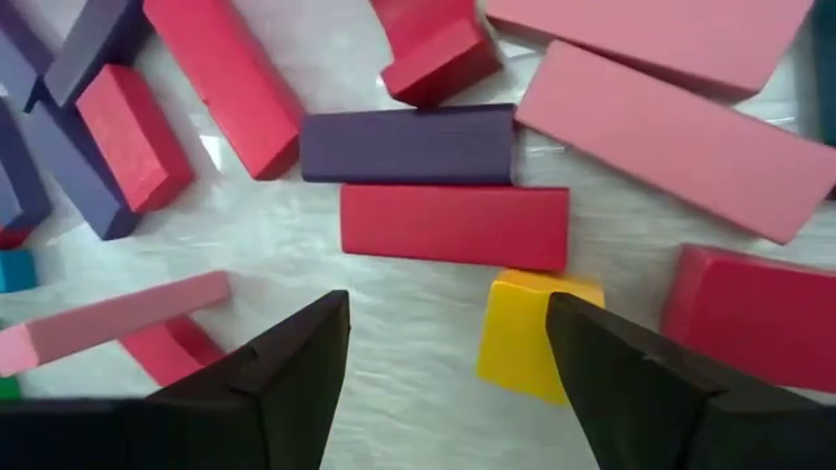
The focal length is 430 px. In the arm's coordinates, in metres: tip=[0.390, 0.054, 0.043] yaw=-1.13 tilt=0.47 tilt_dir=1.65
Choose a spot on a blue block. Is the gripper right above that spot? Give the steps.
Blue block: pixel (59, 139)
Where the gripper would land: (500, 267)
Offset right in the image ≈ -0.220 m
Offset up in the image ≈ 0.045 m
Image right, in the arm's axes = (cos(yaw), sin(yaw)) = (cos(-1.13), sin(-1.13)) = (0.427, -0.904)
Image up, in the arm's axes = (-sin(yaw), cos(yaw)) = (0.904, 0.427)
Move = offset right × image right + offset up × image up = -0.220 × (0.427, -0.904) + 0.045 × (0.904, 0.427) = (-0.053, 0.218) m
Goal = tip + move = (0.390, 0.054) + (-0.053, 0.218) = (0.337, 0.272) m
Length of the move = √((-0.053)² + 0.218²) = 0.224 m
Lined up (within 0.02 m)? 0.224 ≥ 0.02, so no
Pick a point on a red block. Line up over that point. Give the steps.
Red block: pixel (480, 226)
Where the gripper would land: (500, 267)
Offset right in the image ≈ -0.003 m
Offset up in the image ≈ 0.016 m
Image right, in the arm's axes = (cos(yaw), sin(yaw)) = (cos(-1.13), sin(-1.13)) = (0.427, -0.904)
Image up, in the arm's axes = (-sin(yaw), cos(yaw)) = (0.904, 0.427)
Move = offset right × image right + offset up × image up = -0.003 × (0.427, -0.904) + 0.016 × (0.904, 0.427) = (0.013, 0.010) m
Goal = tip + move = (0.390, 0.054) + (0.013, 0.010) = (0.403, 0.064) m
Length of the move = √(0.013² + 0.010²) = 0.016 m
Already lined up (within 0.02 m)? 0.016 < 0.02, so yes
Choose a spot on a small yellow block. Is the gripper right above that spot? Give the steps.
Small yellow block: pixel (517, 367)
Where the gripper would land: (500, 267)
Offset right in the image ≈ 0.013 m
Offset up in the image ≈ -0.018 m
Image right, in the arm's axes = (cos(yaw), sin(yaw)) = (cos(-1.13), sin(-1.13)) = (0.427, -0.904)
Image up, in the arm's axes = (-sin(yaw), cos(yaw)) = (0.904, 0.427)
Move = offset right × image right + offset up × image up = 0.013 × (0.427, -0.904) + (-0.018) × (0.904, 0.427) = (-0.011, -0.019) m
Goal = tip + move = (0.390, 0.054) + (-0.011, -0.019) = (0.379, 0.035) m
Length of the move = √((-0.011)² + (-0.019)²) = 0.022 m
Lined up (within 0.02 m)? 0.022 ≥ 0.02, so no
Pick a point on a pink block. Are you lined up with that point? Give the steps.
Pink block: pixel (712, 156)
Where the gripper would land: (500, 267)
Offset right in the image ≈ 0.055 m
Offset up in the image ≈ 0.038 m
Image right, in the arm's axes = (cos(yaw), sin(yaw)) = (cos(-1.13), sin(-1.13)) = (0.427, -0.904)
Image up, in the arm's axes = (-sin(yaw), cos(yaw)) = (0.904, 0.427)
Move = offset right × image right + offset up × image up = 0.055 × (0.427, -0.904) + 0.038 × (0.904, 0.427) = (0.058, -0.033) m
Goal = tip + move = (0.390, 0.054) + (0.058, -0.033) = (0.448, 0.021) m
Length of the move = √(0.058² + (-0.033)²) = 0.067 m
Lined up (within 0.02 m)? 0.067 ≥ 0.02, so no
